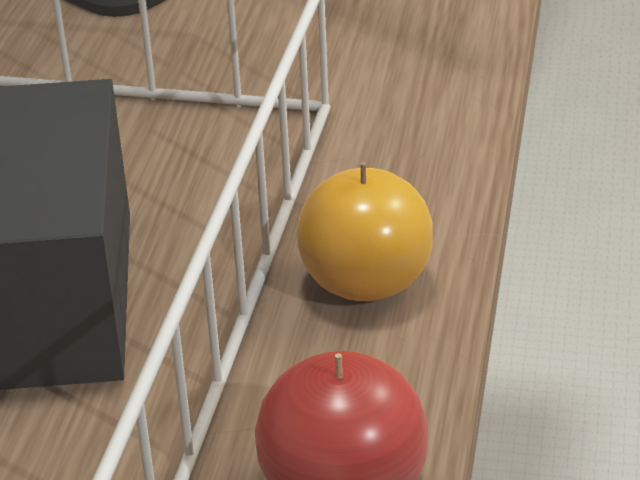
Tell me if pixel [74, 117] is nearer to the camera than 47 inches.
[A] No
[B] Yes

[B]

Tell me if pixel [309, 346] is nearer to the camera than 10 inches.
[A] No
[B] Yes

[A]

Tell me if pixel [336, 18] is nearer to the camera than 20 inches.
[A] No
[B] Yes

[A]

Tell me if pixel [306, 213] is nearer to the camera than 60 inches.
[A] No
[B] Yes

[B]

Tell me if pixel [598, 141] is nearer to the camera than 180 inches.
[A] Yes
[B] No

[A]

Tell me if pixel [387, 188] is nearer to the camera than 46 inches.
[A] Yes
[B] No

[A]

